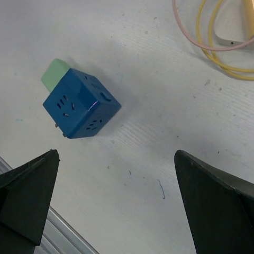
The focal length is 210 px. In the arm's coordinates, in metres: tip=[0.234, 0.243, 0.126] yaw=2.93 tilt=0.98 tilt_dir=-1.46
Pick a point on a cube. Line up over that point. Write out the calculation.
Cube: at (81, 105)
Where the gripper would land: (157, 147)
Offset right in the picture ≈ -0.067 m
Offset up in the picture ≈ 0.046 m
Picture right, in the arm's axes = (cos(yaw), sin(yaw)) = (cos(2.93), sin(2.93)) = (-0.978, 0.210)
Picture up, in the arm's axes = (-sin(yaw), cos(yaw)) = (-0.210, -0.978)
Move = offset right × picture right + offset up × picture up = -0.067 × (-0.978, 0.210) + 0.046 × (-0.210, -0.978) = (0.056, -0.059) m
Goal = tip + move = (0.234, 0.243) + (0.056, -0.059) = (0.290, 0.184) m
Distance to move = √(0.056² + (-0.059)²) = 0.081 m
Lined up before moving (within 0.02 m)? 0.081 ≥ 0.02, so no
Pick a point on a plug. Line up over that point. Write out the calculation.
Plug: at (54, 73)
Where the gripper would land: (157, 147)
Offset right in the picture ≈ -0.126 m
Offset up in the picture ≈ 0.096 m
Picture right, in the arm's axes = (cos(yaw), sin(yaw)) = (cos(2.93), sin(2.93)) = (-0.978, 0.210)
Picture up, in the arm's axes = (-sin(yaw), cos(yaw)) = (-0.210, -0.978)
Move = offset right × picture right + offset up × picture up = -0.126 × (-0.978, 0.210) + 0.096 × (-0.210, -0.978) = (0.103, -0.120) m
Goal = tip + move = (0.234, 0.243) + (0.103, -0.120) = (0.337, 0.123) m
Distance to move = √(0.103² + (-0.120)²) = 0.158 m
Lined up before moving (within 0.02 m)? 0.158 ≥ 0.02, so no
